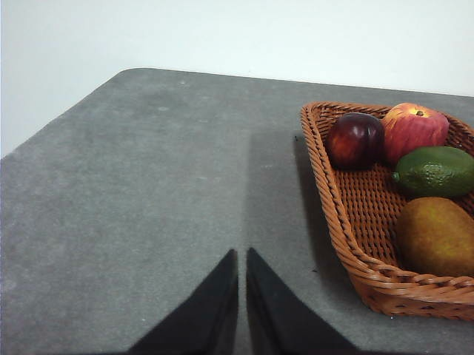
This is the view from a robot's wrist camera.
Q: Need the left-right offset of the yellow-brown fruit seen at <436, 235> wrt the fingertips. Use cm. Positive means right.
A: 14.0
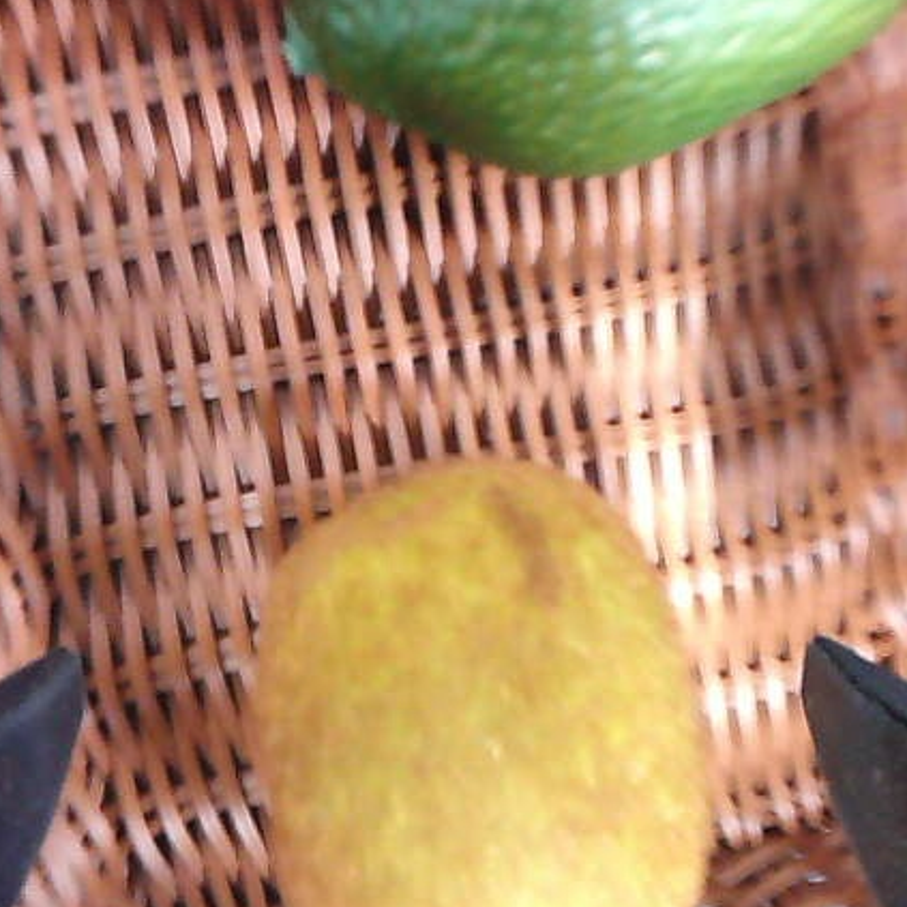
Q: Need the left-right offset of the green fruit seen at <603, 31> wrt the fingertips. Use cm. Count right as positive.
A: 1.6
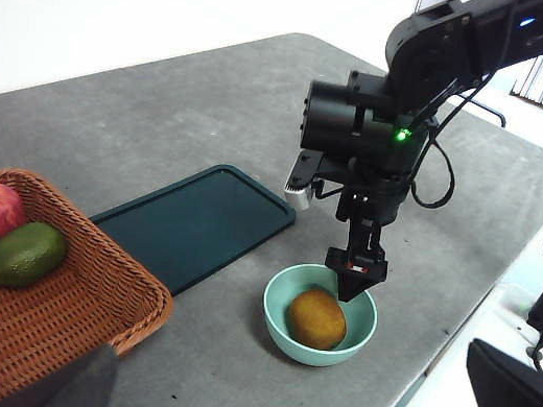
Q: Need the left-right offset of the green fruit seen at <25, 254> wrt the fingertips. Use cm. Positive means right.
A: -26.7
